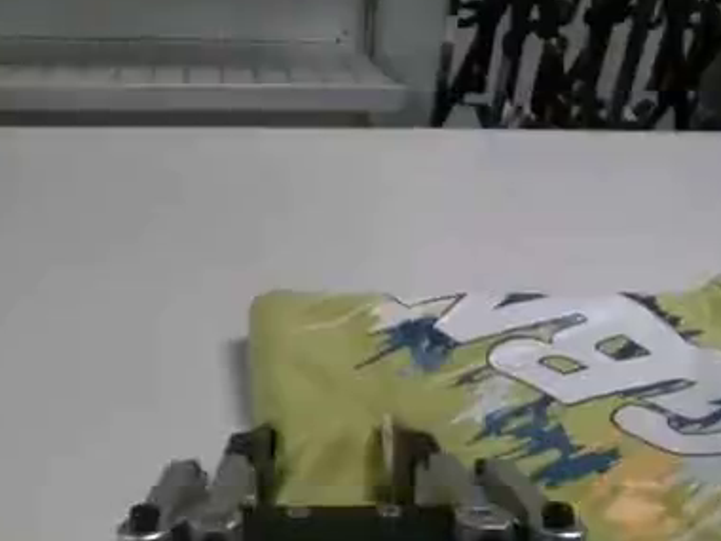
> Give the pixel coordinates of the shirt.
(598, 414)
> Is the point at (384, 44) more than 0.6 metres from where the picture was taken?
yes
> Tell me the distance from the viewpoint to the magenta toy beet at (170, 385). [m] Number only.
no magenta toy beet in view
